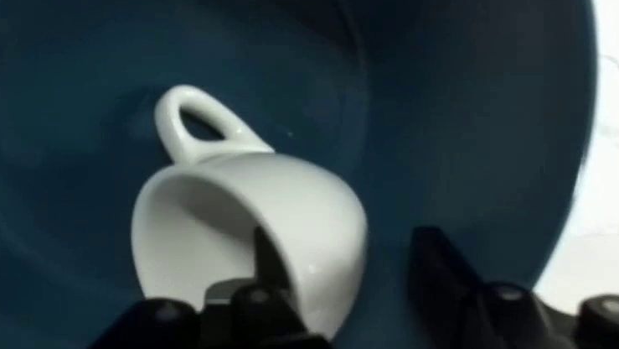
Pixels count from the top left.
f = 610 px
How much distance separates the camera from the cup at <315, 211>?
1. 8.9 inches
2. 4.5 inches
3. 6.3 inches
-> 3
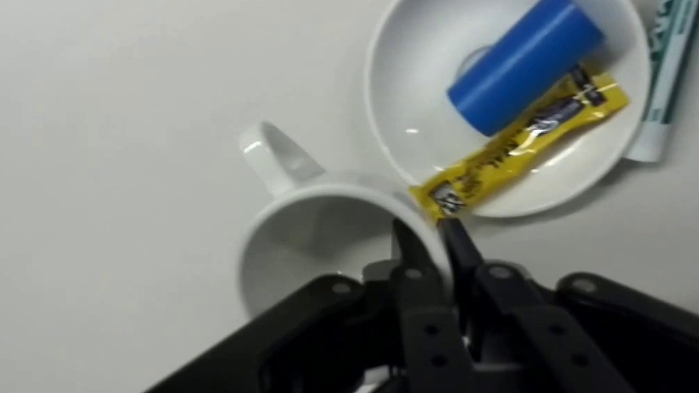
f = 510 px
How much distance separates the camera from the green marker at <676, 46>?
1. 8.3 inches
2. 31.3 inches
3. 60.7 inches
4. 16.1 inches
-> 1
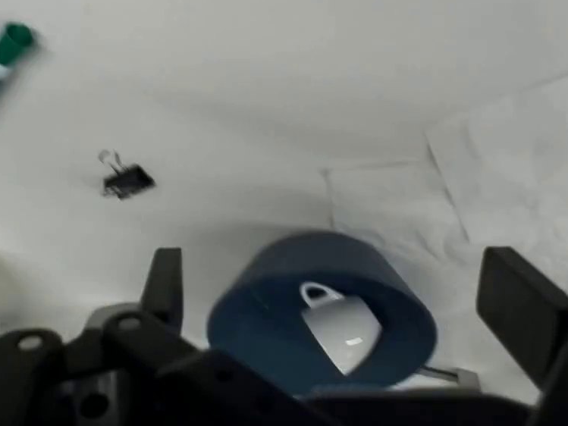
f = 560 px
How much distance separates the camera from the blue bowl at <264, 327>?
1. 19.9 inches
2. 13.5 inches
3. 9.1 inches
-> 1
